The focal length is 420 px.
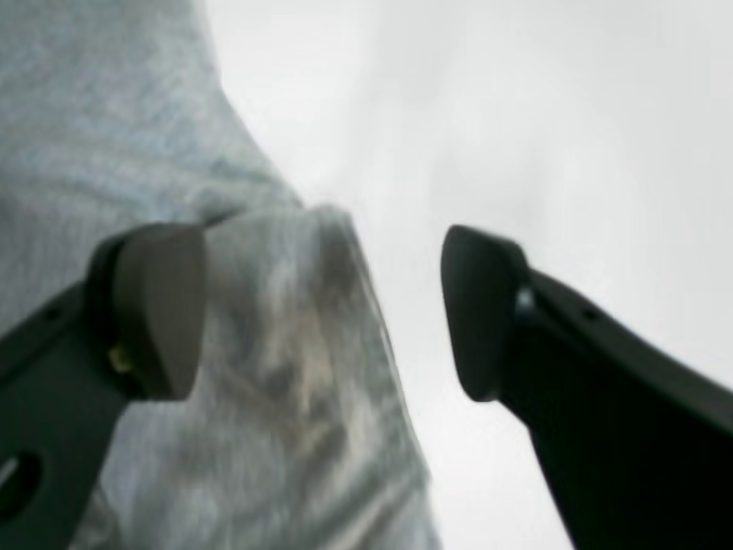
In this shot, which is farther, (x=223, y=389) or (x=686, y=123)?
(x=686, y=123)

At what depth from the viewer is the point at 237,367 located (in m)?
0.171

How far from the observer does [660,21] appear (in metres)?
0.249

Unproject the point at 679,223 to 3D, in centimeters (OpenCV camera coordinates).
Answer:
(15.7, -2.6, 23.0)

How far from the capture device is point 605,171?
0.226m

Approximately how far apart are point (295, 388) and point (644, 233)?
18.8 cm

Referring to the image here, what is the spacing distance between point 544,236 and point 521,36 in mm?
108

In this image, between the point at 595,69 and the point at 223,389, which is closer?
the point at 223,389

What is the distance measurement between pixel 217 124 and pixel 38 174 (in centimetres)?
8.3

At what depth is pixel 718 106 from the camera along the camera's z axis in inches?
9.73

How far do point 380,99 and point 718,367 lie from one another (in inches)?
8.25

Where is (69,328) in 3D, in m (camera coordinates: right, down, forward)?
(-0.049, 0.009, 0.064)

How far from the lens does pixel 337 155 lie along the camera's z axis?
20.0 centimetres

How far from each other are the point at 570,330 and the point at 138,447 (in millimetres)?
163

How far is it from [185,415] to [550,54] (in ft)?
0.828

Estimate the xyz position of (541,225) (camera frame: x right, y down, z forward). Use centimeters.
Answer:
(8.4, -2.4, 21.4)

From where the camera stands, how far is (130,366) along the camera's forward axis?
0.251ft

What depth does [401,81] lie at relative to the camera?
0.212 metres

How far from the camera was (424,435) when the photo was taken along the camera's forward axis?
18.7 cm

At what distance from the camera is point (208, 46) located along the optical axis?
0.641ft
